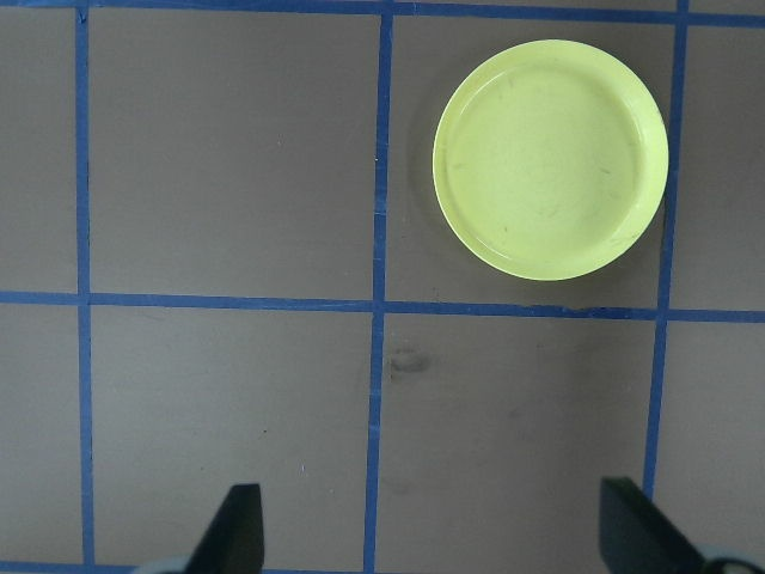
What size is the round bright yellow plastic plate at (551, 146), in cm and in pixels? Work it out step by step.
Physical span ≈ 18.3 cm
Opposite edges: (465, 244), (634, 75)
Span in pixels = √((634 − 465)² + (244 − 75)²) = 239 px
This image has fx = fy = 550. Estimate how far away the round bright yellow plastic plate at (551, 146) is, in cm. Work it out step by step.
Depth = focal length × physical span / span in pixels = 550 × 18.3 / 239 = 42.1 cm
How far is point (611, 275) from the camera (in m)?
0.457
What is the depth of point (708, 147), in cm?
44.7
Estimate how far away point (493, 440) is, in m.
0.470
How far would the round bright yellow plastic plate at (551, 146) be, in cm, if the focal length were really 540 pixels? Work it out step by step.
Depth = focal length × physical span / span in pixels = 540 × 18.3 / 239 = 41.3 cm
